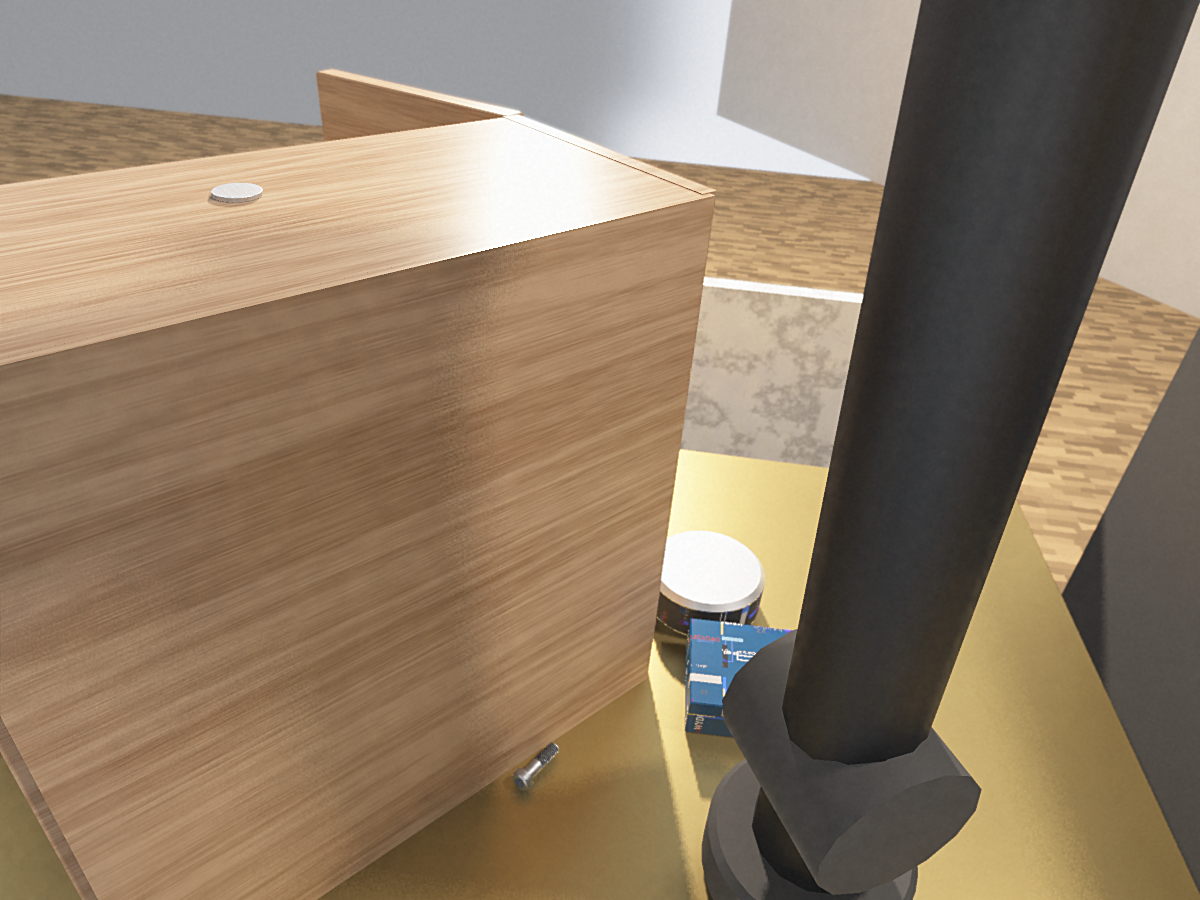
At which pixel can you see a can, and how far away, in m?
[709,581], 0.597 m

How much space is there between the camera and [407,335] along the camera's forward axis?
1.002 ft

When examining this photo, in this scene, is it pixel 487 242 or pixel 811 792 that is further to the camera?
pixel 811 792

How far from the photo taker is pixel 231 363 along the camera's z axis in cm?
26.6

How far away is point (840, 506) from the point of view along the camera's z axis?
30.0cm

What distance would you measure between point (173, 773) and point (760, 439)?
28.80 inches

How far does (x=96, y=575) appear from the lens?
0.884 ft

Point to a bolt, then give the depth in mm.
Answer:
(534, 767), 494 mm

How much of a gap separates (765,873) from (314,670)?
24.7cm

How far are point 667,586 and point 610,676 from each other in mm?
86

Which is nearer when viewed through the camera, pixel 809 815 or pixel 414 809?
pixel 809 815

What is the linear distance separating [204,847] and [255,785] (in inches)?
1.30

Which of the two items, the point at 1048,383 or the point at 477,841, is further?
the point at 477,841

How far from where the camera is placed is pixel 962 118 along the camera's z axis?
0.696ft

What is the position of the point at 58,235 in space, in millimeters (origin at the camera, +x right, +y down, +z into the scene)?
(-191, -76, 297)

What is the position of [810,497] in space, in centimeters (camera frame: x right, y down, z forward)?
(18.6, 4.2, 74.5)

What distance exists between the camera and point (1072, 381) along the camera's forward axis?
2.822m

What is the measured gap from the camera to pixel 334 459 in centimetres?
31.0

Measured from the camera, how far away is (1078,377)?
2.849 m
